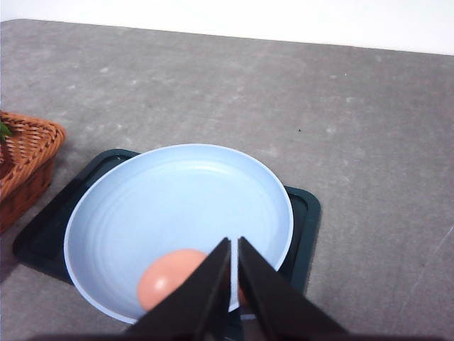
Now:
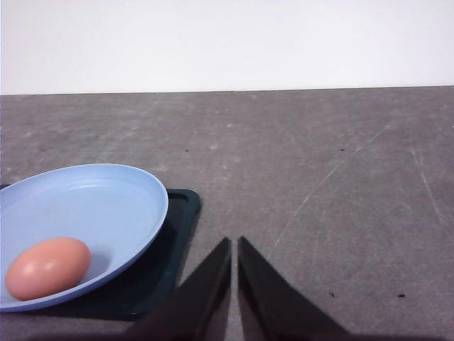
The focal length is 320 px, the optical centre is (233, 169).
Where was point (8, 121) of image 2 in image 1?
[113, 62]
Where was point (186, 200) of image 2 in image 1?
[306, 206]
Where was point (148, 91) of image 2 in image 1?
[252, 37]
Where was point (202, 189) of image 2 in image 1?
[320, 190]
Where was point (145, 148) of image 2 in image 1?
[254, 119]
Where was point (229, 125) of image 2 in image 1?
[348, 99]
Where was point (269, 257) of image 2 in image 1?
[405, 306]
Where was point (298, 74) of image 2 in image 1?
[441, 34]
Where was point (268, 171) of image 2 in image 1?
[400, 178]
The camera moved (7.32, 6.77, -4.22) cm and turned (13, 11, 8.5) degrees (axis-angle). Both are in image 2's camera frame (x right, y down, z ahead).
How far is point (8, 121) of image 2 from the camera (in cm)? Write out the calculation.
Same point in image 1: (113, 62)
Lens distortion: small
Corrected for the turn = (113, 62) rotated by (-13, -11, -8.5) degrees = (33, 156)
Parallax in y = 156 - 121 = 35 px
Pixels from centre = 156 - 169 = -13 px
Depth = (focal length * move down - pixels from centre * move ahead) / parallax = (320 * 6.77 - (-13) * (-4.22)) / 35 = (2166.4 - 54.86) / 35 = 2111.54 / 35 = 60.3 cm
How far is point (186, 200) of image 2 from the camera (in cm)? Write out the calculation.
Same point in image 1: (306, 206)
Lens distortion: small
Corrected for the turn = (306, 206) rotated by (-13, -11, -8.5) degrees = (256, 274)
Parallax in y = 274 - 200 = 74 px
Pixels from centre = 274 - 169 = 105 px
Depth = (focal length * move down - pixels from centre * move ahead) / parallax = (320 * 6.77 - 105 * (-4.22)) / 74 = (2166.4 - (-443.1)) / 74 = 2609.5 / 74 = 35.3 cm
